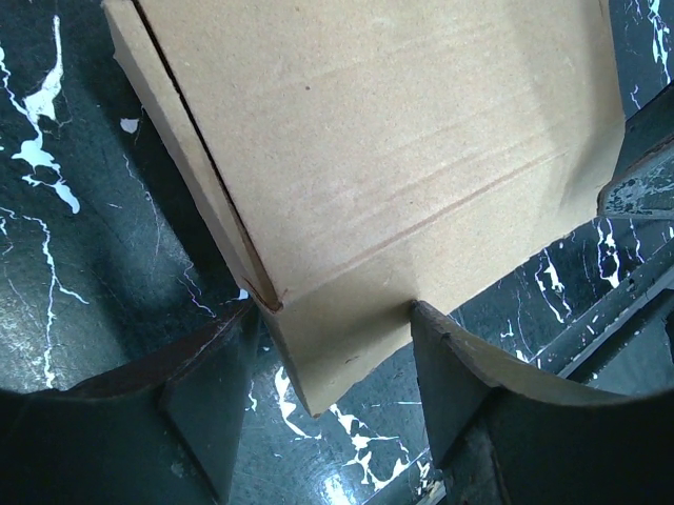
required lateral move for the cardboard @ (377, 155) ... right
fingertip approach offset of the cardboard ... 2.5 cm
